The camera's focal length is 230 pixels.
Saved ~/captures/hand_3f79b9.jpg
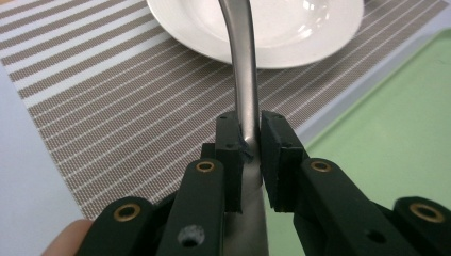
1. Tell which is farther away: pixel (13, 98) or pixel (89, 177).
pixel (13, 98)
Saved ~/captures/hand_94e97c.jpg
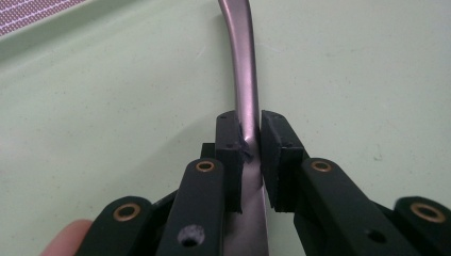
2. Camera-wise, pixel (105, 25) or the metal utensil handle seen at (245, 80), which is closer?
the metal utensil handle seen at (245, 80)
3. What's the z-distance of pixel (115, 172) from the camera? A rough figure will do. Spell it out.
eleven centimetres
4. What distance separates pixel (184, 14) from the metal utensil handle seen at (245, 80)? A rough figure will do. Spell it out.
eight centimetres
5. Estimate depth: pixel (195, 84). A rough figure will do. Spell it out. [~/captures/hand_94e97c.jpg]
thirteen centimetres
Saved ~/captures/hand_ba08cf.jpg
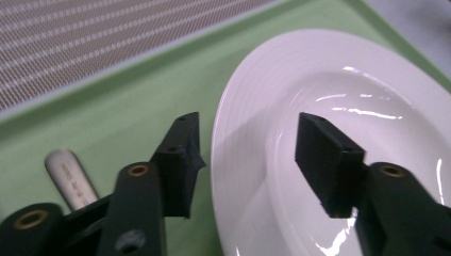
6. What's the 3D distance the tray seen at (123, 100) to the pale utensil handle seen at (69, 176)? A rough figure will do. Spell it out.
five centimetres
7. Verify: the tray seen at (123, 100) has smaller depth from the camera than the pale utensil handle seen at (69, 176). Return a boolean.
false
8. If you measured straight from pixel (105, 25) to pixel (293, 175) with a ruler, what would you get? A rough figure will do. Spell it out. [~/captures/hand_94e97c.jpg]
fourteen centimetres
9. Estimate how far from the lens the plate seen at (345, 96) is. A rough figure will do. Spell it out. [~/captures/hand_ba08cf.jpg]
seventeen centimetres
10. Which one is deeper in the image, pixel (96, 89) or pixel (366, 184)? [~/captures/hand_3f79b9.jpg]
pixel (96, 89)
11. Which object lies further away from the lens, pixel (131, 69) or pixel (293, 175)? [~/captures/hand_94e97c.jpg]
pixel (131, 69)
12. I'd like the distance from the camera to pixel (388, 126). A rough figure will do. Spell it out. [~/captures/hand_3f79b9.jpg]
twenty centimetres
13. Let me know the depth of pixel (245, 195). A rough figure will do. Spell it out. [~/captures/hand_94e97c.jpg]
nine centimetres
